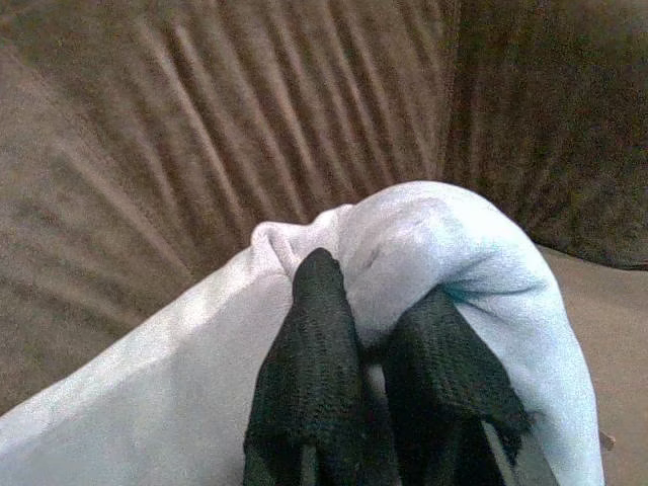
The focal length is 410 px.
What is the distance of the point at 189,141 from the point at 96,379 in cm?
33.8

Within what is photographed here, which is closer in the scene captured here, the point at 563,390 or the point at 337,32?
the point at 563,390

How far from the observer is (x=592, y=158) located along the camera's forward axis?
1.376ft

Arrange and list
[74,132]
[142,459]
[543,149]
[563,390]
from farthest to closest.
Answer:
[543,149] → [74,132] → [142,459] → [563,390]

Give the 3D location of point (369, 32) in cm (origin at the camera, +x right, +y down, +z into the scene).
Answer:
(4.8, -23.0, 44.8)

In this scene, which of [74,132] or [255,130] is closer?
[74,132]

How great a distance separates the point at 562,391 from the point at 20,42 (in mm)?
474

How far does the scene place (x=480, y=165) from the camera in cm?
48.7

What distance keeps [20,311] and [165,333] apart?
271 millimetres

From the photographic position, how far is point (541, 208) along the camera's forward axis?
18.79 inches

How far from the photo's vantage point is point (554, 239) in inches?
19.28

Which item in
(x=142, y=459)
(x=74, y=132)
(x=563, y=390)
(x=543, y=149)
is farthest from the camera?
(x=543, y=149)

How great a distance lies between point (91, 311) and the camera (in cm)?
37.0

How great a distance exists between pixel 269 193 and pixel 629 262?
40.8 cm

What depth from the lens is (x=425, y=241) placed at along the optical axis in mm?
68

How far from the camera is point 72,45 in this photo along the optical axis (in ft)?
1.242

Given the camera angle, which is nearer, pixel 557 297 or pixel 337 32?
pixel 557 297

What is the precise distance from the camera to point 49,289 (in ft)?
1.132

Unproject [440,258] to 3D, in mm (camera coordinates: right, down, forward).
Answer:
(19, 3, 69)

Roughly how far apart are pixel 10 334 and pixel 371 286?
356 mm

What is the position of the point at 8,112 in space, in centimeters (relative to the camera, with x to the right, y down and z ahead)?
(-27.3, -11.1, 35.0)

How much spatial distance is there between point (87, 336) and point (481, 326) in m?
0.379

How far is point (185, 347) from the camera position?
0.121 meters
